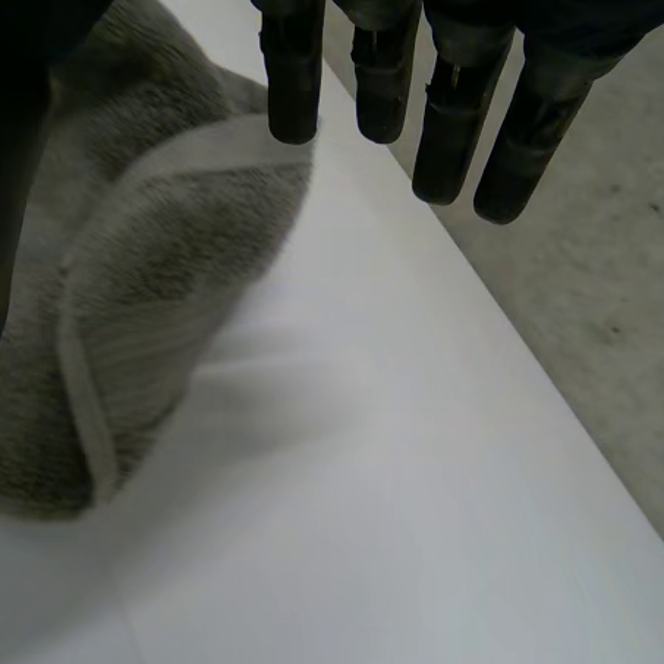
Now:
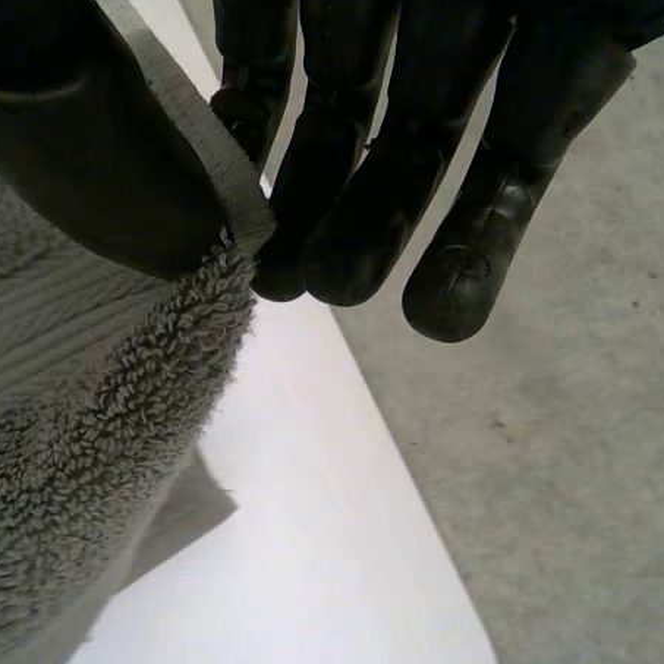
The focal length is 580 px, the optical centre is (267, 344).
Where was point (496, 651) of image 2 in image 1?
out of view
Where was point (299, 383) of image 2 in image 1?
[553, 473]
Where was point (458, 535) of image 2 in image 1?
out of view
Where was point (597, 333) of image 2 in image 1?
out of view
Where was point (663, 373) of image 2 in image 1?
out of view
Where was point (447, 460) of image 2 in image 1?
out of view
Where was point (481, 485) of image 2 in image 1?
out of view
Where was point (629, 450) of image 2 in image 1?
out of view
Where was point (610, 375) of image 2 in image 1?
out of view
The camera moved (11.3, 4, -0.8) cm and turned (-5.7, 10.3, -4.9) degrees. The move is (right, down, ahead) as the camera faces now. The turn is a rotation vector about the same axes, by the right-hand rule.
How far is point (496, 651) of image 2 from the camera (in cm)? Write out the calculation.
In image 1: out of view, so can't triangulate
Depth by eye ≈ 59.2 cm
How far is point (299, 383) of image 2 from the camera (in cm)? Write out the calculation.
In image 1: (553, 473)
Lens distortion: small
Corrected for the turn = (553, 473) rotated by (5.7, -10.3, 4.9) degrees = (421, 425)
Parallax in x = 421 - 299 = 122 px
Pixels from centre = 421 - 267 = 154 px
Depth = (focal length · move right - pixels from centre · move ahead) / parallax = (580 · 11.3 - 154 · (-0.8)) / 122 = (6554 - (-123.2)) / 122 = 6677.2 / 122 = 54.7 cm
